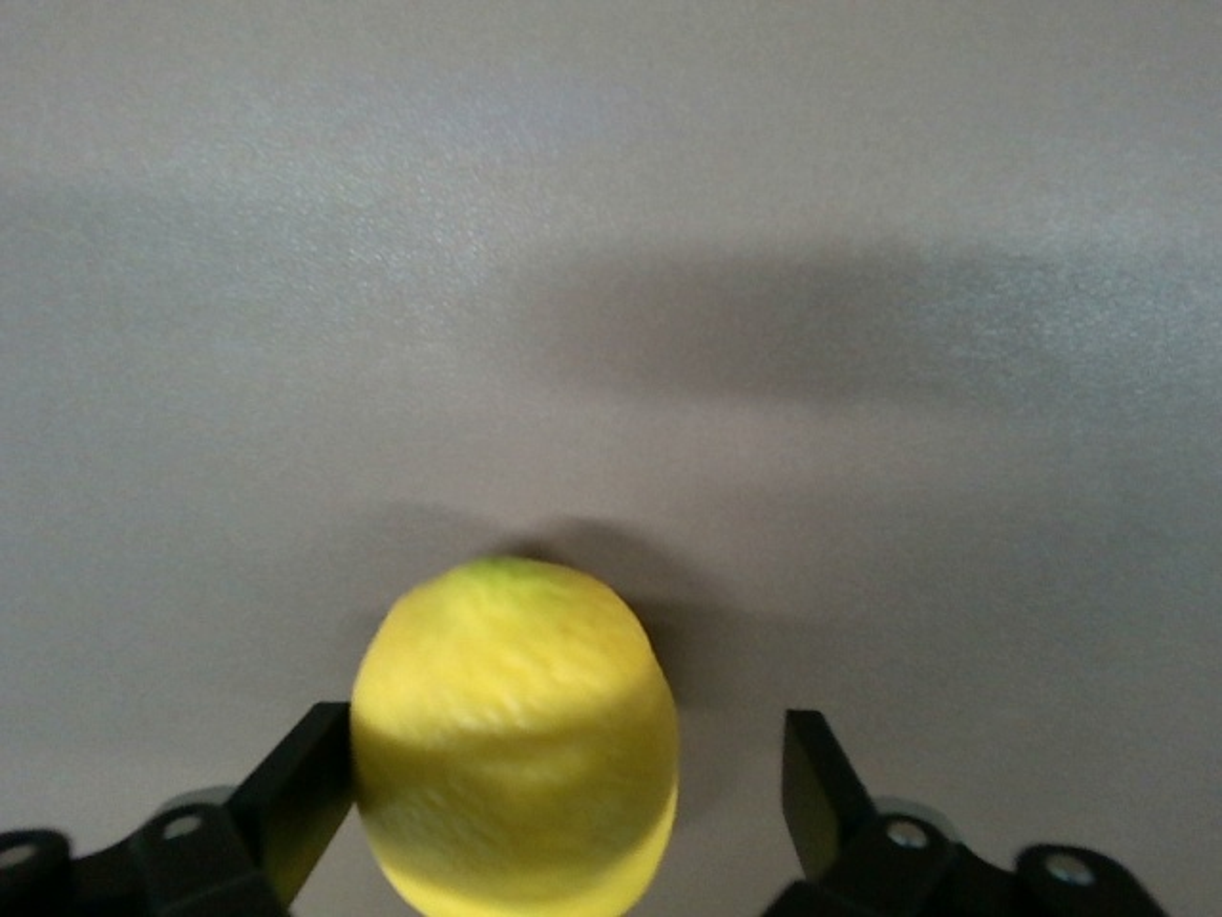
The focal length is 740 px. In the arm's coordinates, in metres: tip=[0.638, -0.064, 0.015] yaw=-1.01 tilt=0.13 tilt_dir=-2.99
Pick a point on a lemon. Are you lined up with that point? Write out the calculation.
Lemon: at (516, 725)
Where the gripper would land: (570, 746)
Error right in the image ≈ -0.004 m
Error up in the image ≈ 0.028 m
Image right, in the arm's axes = (cos(yaw), sin(yaw)) = (cos(-1.01), sin(-1.01)) = (0.532, -0.847)
Image up, in the arm's axes = (-sin(yaw), cos(yaw)) = (0.847, 0.532)
Move = error right × image right + error up × image up = -0.004 × (0.532, -0.847) + 0.028 × (0.847, 0.532) = (0.022, 0.018) m
Target = tip + move = (0.638, -0.064) + (0.022, 0.018) = (0.660, -0.046) m
Distance to move = √(0.022² + 0.018²) = 0.028 m
Lined up (within 0.02 m)? 0.028 ≥ 0.02, so no
